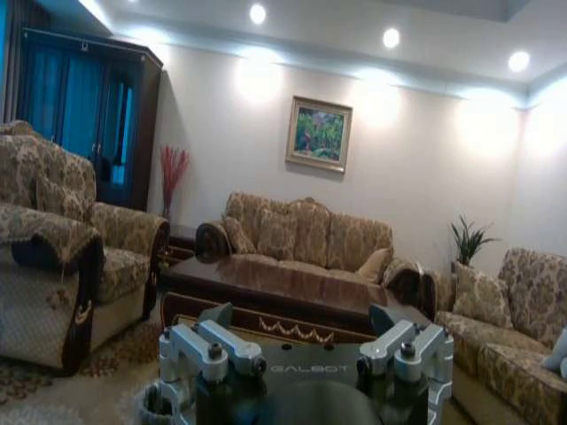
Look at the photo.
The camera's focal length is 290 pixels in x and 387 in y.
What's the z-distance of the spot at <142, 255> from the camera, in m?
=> ~2.2 m
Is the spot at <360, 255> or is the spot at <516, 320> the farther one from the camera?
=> the spot at <360, 255>
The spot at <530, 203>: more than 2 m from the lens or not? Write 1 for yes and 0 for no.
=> 1
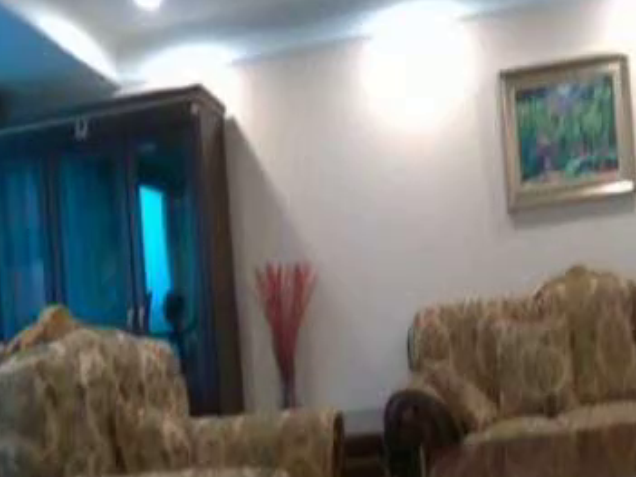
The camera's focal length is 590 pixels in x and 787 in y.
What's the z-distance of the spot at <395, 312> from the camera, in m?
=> ~3.7 m
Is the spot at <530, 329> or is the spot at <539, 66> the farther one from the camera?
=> the spot at <539, 66>
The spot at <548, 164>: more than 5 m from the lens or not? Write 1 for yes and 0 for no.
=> 0
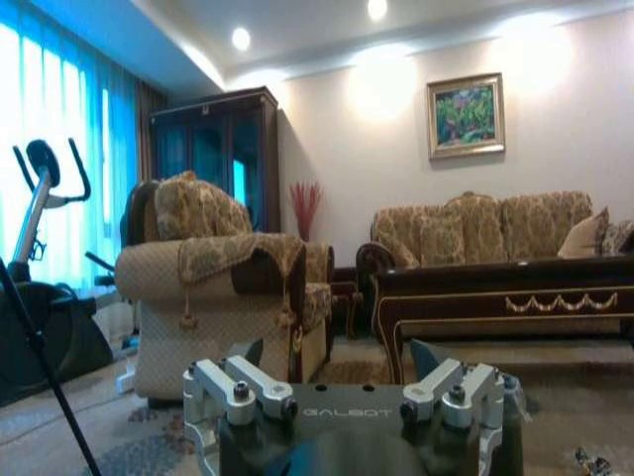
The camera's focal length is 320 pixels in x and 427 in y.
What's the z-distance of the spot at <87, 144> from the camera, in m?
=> ~3.3 m
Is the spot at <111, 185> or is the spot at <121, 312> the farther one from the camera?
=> the spot at <111, 185>
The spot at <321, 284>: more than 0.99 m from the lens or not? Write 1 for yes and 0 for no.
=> 1
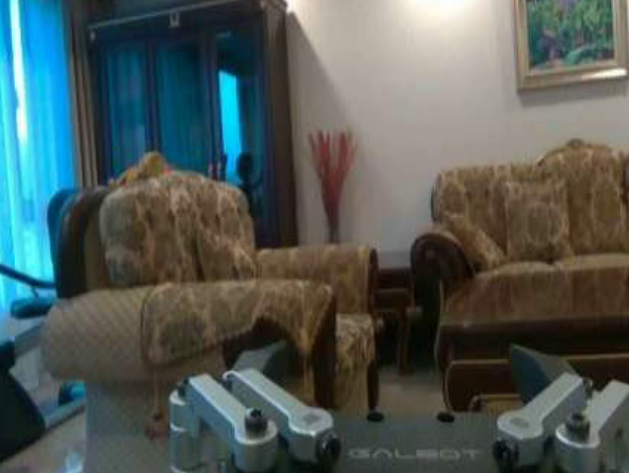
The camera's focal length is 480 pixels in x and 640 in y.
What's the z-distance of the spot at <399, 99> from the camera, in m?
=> ~3.6 m
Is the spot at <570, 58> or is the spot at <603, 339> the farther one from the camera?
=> the spot at <570, 58>
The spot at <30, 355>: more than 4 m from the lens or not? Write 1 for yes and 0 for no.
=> 0
